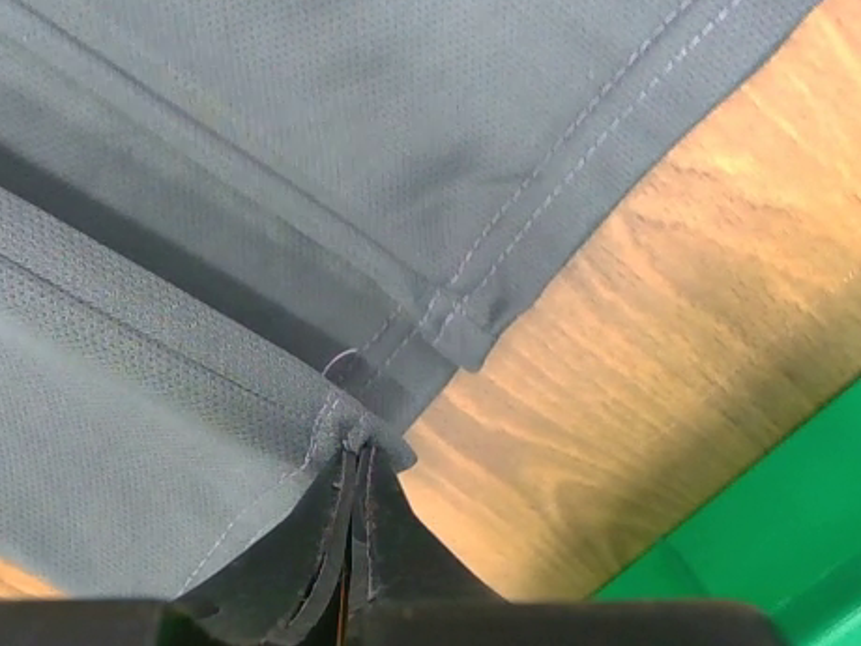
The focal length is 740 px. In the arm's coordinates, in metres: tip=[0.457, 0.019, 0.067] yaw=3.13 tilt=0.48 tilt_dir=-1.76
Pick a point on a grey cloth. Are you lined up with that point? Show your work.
Grey cloth: at (354, 130)
Where the gripper would land: (354, 421)
Offset right in the picture ≈ 0.002 m
Offset up in the picture ≈ 0.063 m
Picture right, in the arm's axes = (cos(yaw), sin(yaw)) = (cos(3.13), sin(3.13)) = (-1.000, 0.012)
Picture up, in the arm's axes = (-sin(yaw), cos(yaw)) = (-0.012, -1.000)
Move = offset right * picture right + offset up * picture up = 0.002 * (-1.000, 0.012) + 0.063 * (-0.012, -1.000) = (-0.003, -0.063) m
Goal = tip + move = (0.457, 0.019) + (-0.003, -0.063) = (0.454, -0.044) m
Length of the move = sqrt((-0.003)^2 + (-0.063)^2) = 0.063 m
Lined up (within 0.02 m)? 0.063 >= 0.02, so no
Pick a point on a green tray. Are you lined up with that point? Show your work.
Green tray: at (850, 532)
Where the gripper would land: (354, 421)
Offset right in the picture ≈ 0.105 m
Offset up in the picture ≈ -0.019 m
Picture right, in the arm's axes = (cos(yaw), sin(yaw)) = (cos(3.13), sin(3.13)) = (-1.000, 0.012)
Picture up, in the arm's axes = (-sin(yaw), cos(yaw)) = (-0.012, -1.000)
Move = offset right * picture right + offset up * picture up = 0.105 * (-1.000, 0.012) + (-0.019) * (-0.012, -1.000) = (-0.105, 0.020) m
Goal = tip + move = (0.457, 0.019) + (-0.105, 0.020) = (0.352, 0.039) m
Length of the move = sqrt((-0.105)^2 + 0.020^2) = 0.107 m
Lined up (within 0.02 m)? 0.107 >= 0.02, so no
